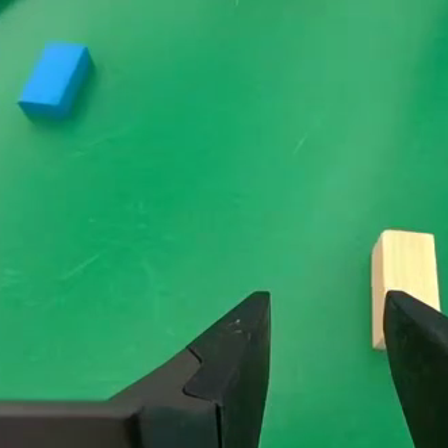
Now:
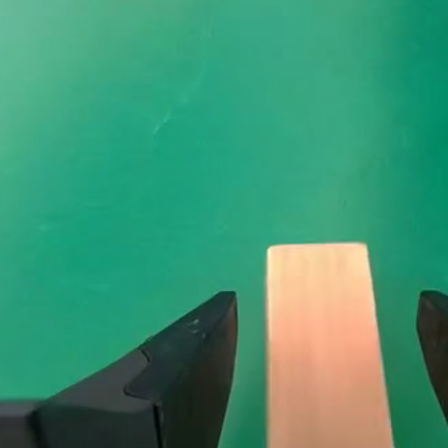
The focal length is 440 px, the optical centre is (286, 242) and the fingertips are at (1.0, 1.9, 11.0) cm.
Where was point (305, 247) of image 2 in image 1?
[403, 233]
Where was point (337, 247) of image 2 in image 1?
[418, 235]
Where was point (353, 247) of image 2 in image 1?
[426, 236]
